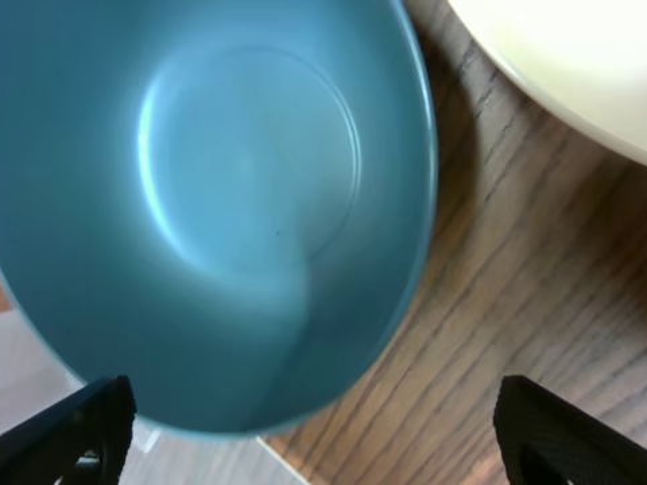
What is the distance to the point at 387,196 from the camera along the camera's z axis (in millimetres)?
154

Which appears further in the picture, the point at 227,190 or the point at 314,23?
the point at 227,190

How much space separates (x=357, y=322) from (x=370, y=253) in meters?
0.028

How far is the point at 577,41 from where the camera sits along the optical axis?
12.9 centimetres

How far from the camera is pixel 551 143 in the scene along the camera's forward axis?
0.464ft

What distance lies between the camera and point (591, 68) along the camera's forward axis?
0.129 m

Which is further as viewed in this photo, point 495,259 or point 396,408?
point 396,408

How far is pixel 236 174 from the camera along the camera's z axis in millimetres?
186

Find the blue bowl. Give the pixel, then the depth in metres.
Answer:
(217, 202), 0.192 metres

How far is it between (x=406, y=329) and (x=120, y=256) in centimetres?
12.6

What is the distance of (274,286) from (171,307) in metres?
0.046

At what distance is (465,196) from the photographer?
0.507 ft

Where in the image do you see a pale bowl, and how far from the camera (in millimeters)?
(608, 81), 127 millimeters

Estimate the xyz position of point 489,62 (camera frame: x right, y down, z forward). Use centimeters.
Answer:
(5.4, -5.9, 14.3)

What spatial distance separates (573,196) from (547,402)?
0.285 ft

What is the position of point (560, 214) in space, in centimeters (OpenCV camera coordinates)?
(7.7, -0.9, 14.5)

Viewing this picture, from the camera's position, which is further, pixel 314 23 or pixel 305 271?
pixel 305 271

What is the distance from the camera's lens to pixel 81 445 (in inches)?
2.93

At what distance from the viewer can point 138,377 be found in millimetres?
159
